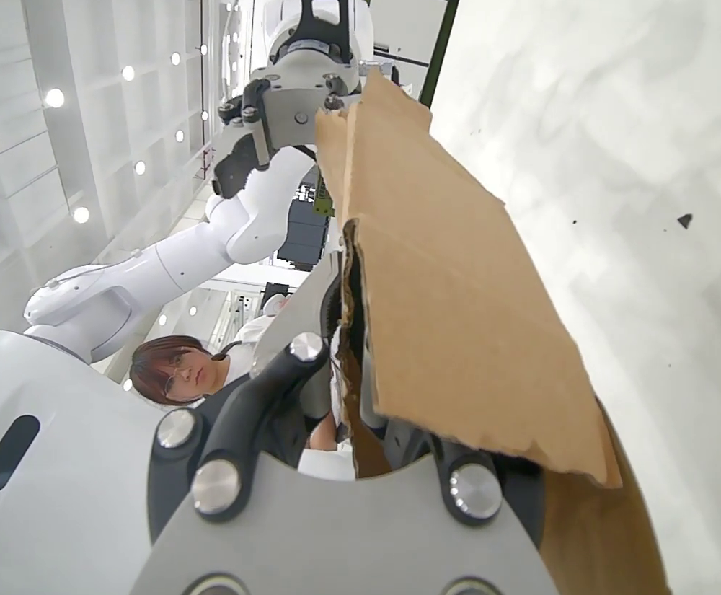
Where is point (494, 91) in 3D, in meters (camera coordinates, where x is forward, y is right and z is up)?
(0.354, 0.152, 0.233)

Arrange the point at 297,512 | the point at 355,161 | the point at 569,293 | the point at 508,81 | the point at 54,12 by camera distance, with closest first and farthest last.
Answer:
the point at 297,512, the point at 355,161, the point at 569,293, the point at 508,81, the point at 54,12

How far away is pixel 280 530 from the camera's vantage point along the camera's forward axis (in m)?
0.057

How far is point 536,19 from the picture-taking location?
0.281 m

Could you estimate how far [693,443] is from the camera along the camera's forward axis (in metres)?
0.163

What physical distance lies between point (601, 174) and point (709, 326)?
11.8 cm

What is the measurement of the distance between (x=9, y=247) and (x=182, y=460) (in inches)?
192.72

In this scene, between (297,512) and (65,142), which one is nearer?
(297,512)

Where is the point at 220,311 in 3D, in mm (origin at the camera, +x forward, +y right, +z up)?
(4987, -2030, -204)

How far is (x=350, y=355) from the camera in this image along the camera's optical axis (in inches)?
3.88

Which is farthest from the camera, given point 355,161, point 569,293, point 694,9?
point 569,293

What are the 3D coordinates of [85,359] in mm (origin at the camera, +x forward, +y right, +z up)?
(471, -380, -87)

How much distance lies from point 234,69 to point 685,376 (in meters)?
7.326

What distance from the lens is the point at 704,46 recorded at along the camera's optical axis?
0.147 meters

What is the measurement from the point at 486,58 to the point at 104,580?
659 millimetres

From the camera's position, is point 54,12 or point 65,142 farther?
point 65,142

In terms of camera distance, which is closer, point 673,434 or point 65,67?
point 673,434

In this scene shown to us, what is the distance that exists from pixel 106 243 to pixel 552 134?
222.69 inches

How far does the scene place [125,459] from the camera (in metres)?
0.356

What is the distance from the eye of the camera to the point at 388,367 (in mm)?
66

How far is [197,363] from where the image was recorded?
0.855 meters

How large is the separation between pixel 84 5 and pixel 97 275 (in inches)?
200.33

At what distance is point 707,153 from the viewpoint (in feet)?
0.502
